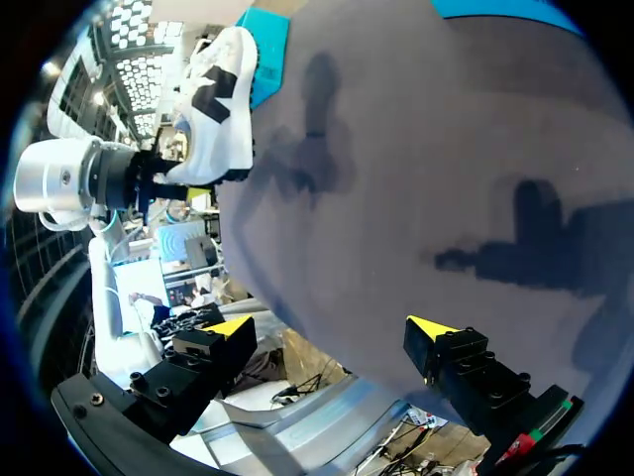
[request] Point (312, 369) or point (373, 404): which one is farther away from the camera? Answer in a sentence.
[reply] Depth comparison of point (312, 369) and point (373, 404): the farther is point (312, 369).
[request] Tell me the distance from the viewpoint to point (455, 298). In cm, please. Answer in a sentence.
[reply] The distance from the camera to point (455, 298) comes out to 22.2 centimetres.
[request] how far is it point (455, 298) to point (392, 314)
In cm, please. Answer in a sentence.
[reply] Taking depth into account, point (455, 298) and point (392, 314) are 10.4 centimetres apart.
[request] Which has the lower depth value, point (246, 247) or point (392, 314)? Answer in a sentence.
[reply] Out of point (246, 247) and point (392, 314), closest to the camera is point (392, 314).
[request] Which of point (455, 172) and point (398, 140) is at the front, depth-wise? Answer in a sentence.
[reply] Between point (455, 172) and point (398, 140), the lens is nearest to point (455, 172).
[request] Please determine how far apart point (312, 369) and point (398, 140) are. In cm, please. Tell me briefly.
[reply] The estimated distance from point (398, 140) to point (312, 369) is 246.6 centimetres.
